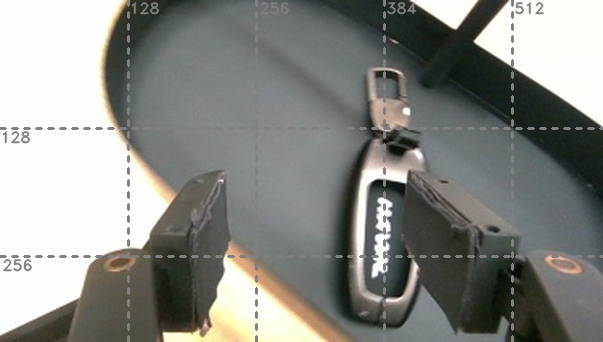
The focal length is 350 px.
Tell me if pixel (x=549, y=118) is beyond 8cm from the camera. yep
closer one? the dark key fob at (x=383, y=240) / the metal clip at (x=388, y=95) the dark key fob
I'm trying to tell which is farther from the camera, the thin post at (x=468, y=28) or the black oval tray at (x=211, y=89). the black oval tray
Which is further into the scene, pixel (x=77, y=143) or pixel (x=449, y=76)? pixel (x=449, y=76)
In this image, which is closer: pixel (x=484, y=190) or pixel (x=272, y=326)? pixel (x=272, y=326)
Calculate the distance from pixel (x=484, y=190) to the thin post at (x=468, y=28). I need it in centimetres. 8.4cm
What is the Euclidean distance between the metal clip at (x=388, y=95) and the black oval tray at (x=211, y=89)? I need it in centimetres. 10.1cm
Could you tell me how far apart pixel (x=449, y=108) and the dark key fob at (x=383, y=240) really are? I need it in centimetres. 9.1cm
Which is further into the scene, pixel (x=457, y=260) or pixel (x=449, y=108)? pixel (x=449, y=108)
